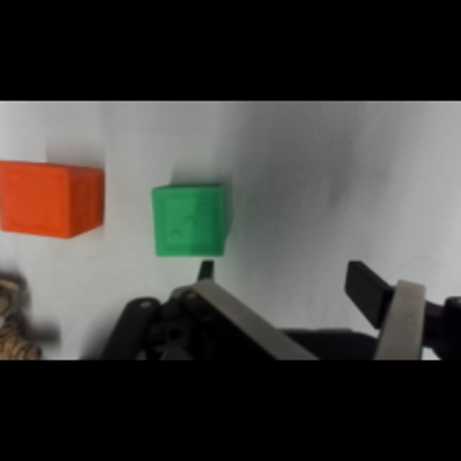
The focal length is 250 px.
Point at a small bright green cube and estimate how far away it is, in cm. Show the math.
Pixel: (190, 221)
Edge pixels: (155, 221), (225, 221)
Size in pixels = 225 - 155 = 70 px
Actual size ≈ 5.2 cm
Depth = focal length * actual size / size in pixels = 250 * 5.2 / 70 = 18.6 cm
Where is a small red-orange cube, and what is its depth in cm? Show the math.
Pixel: (36, 198)
Edge pixels: (49, 235), (53, 165)
Size in pixels = sqrt((53 - 49)^2 + (235 - 165)^2) = 70 px
Actual size ≈ 5.3 cm
Depth = focal length * actual size / size in pixels = 250 * 5.3 / 70 = 18.9 cm
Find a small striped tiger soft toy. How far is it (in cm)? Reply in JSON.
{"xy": [13, 346], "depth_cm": 23.0}
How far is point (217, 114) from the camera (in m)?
0.217
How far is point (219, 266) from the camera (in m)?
0.243
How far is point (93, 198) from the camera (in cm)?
21.7
